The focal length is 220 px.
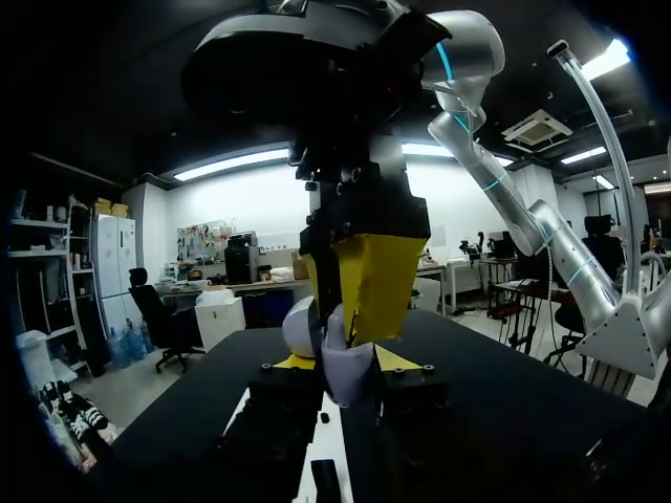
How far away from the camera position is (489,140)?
2.962 metres

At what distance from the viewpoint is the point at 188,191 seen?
2.917 m

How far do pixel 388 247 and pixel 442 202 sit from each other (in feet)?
12.146

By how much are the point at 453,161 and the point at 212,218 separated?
4.187m

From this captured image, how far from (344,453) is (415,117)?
3721 mm

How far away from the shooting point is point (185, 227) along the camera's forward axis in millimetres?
2876

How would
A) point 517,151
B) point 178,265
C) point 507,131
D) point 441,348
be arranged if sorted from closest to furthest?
point 441,348 → point 507,131 → point 178,265 → point 517,151

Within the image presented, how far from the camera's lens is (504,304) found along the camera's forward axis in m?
2.529

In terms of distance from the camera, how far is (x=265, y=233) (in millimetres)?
3023

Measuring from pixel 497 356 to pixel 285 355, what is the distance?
45.8 centimetres

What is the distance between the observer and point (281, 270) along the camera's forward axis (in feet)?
8.299

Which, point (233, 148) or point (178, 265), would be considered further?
point (178, 265)

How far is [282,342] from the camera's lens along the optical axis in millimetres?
564

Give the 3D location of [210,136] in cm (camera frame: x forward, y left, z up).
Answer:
(244.5, 213.6, 193.4)

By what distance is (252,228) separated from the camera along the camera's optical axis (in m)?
3.002

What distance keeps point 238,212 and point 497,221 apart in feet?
14.536

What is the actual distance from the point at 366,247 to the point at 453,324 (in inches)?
23.44

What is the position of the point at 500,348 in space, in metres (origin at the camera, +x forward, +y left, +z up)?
(0.359, -0.311, -0.176)

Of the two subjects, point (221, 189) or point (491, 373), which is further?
point (221, 189)

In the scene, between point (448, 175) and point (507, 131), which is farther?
point (448, 175)

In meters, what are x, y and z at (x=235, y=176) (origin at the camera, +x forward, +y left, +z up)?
(3.007, 1.851, 1.403)

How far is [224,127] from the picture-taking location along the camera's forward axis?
2.339m

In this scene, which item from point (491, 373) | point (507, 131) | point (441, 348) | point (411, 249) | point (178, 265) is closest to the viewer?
point (411, 249)
